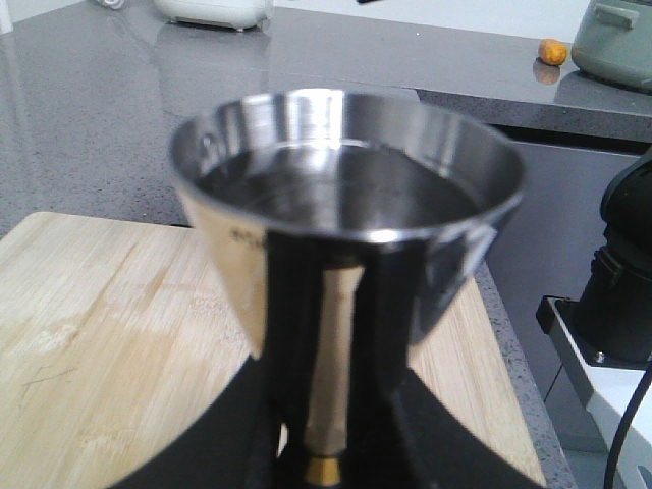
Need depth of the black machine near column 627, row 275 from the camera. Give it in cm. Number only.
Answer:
38.1
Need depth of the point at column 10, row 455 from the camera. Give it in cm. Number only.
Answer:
18.2
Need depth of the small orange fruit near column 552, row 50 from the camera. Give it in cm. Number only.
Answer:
97.6
